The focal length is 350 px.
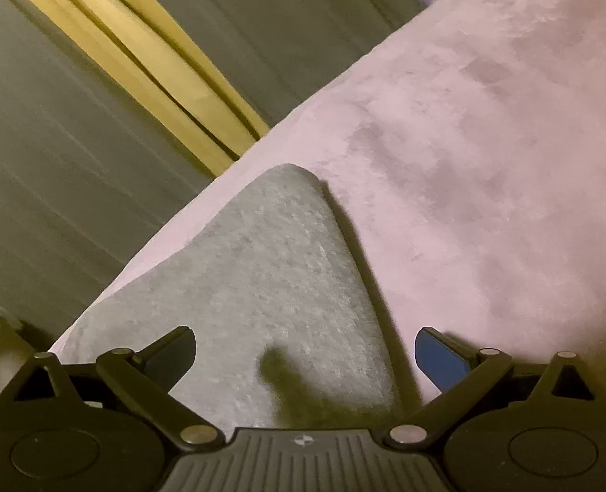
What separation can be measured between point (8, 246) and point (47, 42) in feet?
2.875

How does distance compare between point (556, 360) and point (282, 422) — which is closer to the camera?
point (556, 360)

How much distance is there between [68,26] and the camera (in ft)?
2.602

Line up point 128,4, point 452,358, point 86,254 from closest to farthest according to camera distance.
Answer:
point 452,358 < point 128,4 < point 86,254

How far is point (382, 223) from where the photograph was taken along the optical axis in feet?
0.723

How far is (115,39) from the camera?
2.864 ft

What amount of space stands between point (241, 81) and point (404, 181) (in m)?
0.988

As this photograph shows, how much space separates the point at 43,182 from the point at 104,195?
0.262 meters

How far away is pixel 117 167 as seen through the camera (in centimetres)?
111.0

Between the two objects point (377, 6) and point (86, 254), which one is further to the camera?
point (86, 254)

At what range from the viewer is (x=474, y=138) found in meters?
0.211

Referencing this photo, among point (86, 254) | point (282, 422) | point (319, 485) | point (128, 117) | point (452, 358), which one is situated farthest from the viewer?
point (86, 254)

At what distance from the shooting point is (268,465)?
0.050 metres

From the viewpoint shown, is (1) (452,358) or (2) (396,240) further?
(2) (396,240)

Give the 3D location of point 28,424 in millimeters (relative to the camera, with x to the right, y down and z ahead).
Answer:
(-53, 34, 47)

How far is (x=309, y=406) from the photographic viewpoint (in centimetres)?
14.0

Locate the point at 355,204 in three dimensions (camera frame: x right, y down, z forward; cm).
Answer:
(3.7, -2.9, 25.1)

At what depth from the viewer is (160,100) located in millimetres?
1019

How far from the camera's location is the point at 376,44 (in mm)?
1024

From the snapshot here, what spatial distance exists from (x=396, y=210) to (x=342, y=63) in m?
1.023

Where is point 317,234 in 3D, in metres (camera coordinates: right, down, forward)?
(0.009, -0.007, 0.215)

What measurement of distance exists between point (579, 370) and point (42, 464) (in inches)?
4.61
